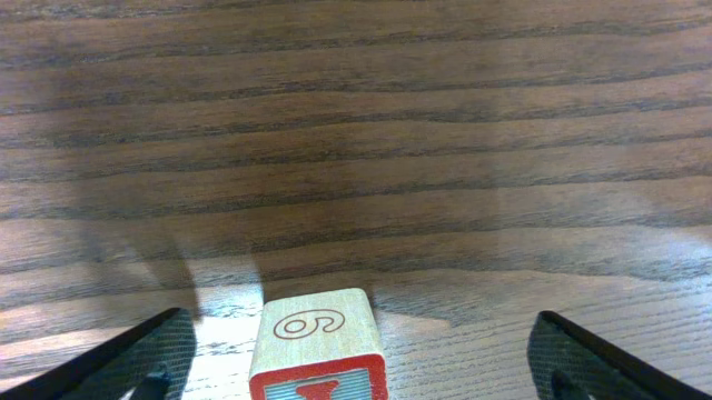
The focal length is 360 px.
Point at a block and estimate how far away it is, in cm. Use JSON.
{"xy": [317, 357], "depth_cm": 7.8}
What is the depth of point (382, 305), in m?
0.110
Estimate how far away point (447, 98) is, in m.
0.098
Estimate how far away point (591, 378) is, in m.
0.071
